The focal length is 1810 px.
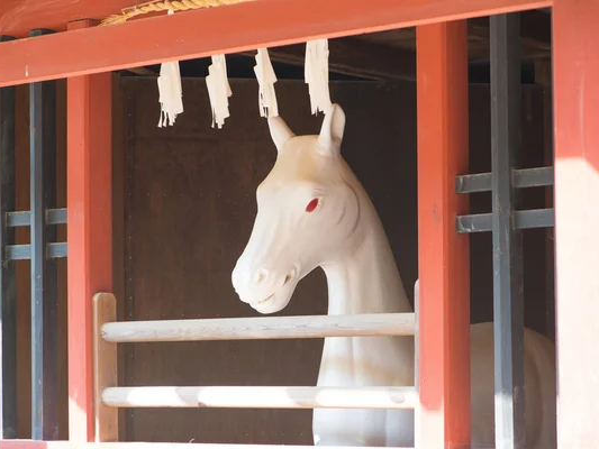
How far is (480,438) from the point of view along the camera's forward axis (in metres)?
8.03

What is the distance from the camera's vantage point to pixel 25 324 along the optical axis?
477 inches

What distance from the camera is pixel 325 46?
23.9 feet

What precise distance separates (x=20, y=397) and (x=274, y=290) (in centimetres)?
469

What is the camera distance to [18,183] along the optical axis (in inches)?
480

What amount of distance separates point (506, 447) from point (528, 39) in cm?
537

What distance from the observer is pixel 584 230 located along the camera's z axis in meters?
5.61

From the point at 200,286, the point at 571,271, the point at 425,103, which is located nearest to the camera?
the point at 571,271

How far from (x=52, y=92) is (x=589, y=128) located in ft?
11.6

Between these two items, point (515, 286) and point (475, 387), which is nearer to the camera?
point (515, 286)

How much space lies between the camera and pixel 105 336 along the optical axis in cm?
802

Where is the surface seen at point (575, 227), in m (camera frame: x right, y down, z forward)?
(0.86, 0.01, 5.65)

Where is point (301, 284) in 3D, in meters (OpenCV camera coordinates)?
(0.02, 0.43, 12.90)

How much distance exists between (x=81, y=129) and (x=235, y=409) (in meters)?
5.18

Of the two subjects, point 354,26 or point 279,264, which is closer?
point 354,26

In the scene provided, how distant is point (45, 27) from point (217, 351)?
4.99m

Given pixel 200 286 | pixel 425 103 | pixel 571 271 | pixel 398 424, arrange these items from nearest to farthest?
pixel 571 271
pixel 425 103
pixel 398 424
pixel 200 286

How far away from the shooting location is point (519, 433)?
619 centimetres

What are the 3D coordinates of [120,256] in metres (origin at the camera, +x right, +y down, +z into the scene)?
(-1.22, 0.22, 12.37)

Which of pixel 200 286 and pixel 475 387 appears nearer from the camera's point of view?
pixel 475 387

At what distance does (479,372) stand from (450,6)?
270 centimetres

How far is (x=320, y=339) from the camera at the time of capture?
13.1 meters

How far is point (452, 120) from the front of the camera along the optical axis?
6.64 meters
